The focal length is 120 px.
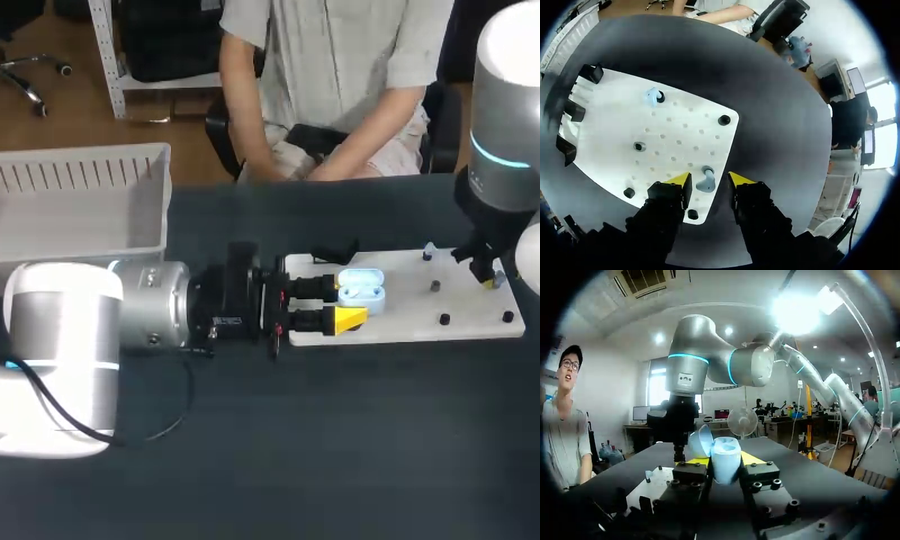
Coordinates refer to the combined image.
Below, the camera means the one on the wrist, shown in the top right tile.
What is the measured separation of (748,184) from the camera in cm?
9.1

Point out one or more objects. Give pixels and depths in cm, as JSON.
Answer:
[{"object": "small blue-grey earbud", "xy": [706, 179], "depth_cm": 10.5}]

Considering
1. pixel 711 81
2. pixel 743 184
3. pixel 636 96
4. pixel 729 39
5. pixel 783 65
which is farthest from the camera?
pixel 783 65

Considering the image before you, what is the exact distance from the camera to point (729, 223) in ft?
0.45

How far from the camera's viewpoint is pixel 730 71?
0.17 meters

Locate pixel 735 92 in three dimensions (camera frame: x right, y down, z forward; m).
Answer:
(0.032, -0.054, 0.161)

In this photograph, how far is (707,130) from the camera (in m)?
0.14

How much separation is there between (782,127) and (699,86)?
0.15 meters

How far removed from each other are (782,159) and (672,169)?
0.545 ft

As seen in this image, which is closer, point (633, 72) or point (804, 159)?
point (633, 72)

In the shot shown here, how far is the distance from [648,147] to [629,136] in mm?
29

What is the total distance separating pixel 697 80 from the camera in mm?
149

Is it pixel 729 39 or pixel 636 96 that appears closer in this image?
pixel 636 96

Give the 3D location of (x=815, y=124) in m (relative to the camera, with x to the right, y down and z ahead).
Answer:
(0.251, -0.016, 0.213)

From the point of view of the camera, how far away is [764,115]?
16.9 cm

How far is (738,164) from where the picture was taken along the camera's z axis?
149 millimetres

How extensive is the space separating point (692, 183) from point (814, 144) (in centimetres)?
27.6

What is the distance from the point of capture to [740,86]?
0.16 meters
